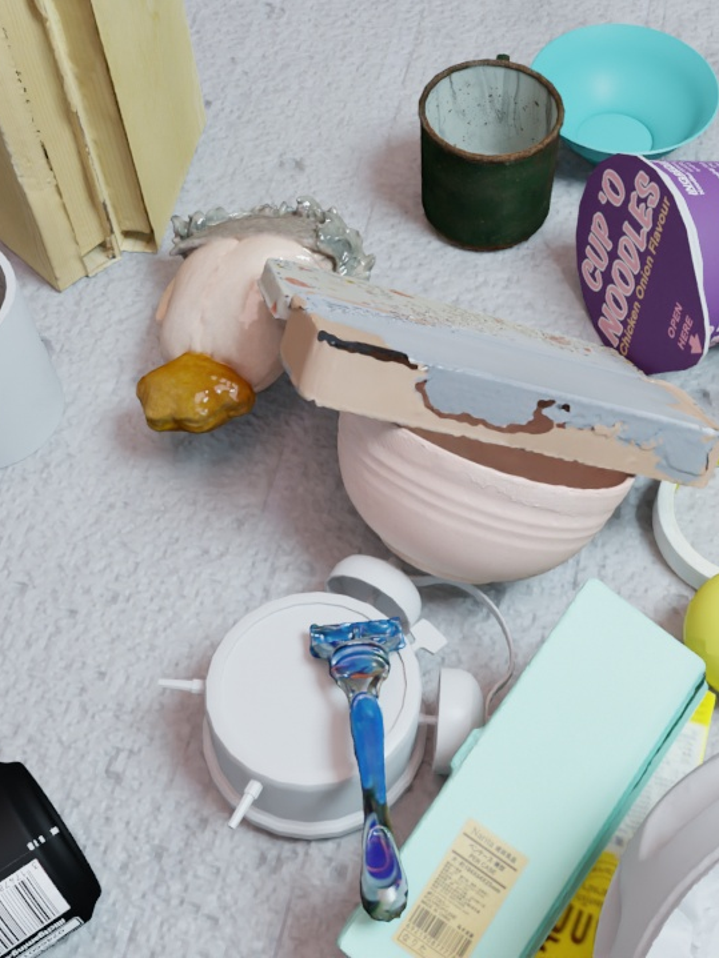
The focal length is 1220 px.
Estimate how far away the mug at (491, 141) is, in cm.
74.7
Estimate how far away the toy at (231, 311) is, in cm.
67.3
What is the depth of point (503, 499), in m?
0.566
